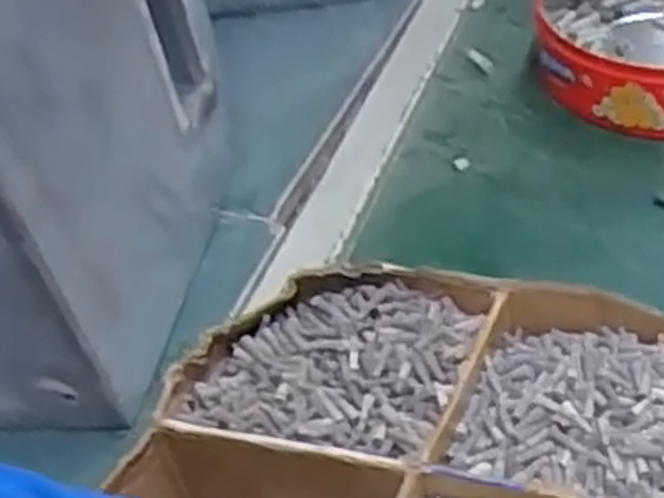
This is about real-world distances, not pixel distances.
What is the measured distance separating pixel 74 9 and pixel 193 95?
0.533ft

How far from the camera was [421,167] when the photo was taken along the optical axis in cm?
81.8

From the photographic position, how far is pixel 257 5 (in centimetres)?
99.5

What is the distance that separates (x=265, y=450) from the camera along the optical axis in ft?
1.511

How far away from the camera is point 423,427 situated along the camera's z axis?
1.590 feet

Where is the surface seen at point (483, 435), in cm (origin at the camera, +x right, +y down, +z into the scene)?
(7.0, 8.7, 45.6)

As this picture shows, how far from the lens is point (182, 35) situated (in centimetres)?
74.4

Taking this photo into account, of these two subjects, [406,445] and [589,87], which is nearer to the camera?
[406,445]

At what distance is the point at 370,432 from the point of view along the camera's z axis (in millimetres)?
489

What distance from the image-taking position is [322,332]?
1.770 ft

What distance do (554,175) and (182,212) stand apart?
278mm

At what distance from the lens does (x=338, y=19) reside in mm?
986

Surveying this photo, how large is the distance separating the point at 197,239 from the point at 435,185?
18.6cm

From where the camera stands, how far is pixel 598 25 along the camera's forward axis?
0.904m

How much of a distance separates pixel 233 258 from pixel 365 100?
19.1 centimetres

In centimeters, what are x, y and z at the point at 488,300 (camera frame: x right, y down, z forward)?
(8.3, 2.7, 52.1)

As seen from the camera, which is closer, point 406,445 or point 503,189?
point 406,445

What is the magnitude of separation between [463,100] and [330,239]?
0.678 ft

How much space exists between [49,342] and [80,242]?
59mm

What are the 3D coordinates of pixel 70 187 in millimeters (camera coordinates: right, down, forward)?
(-136, -30, 598)
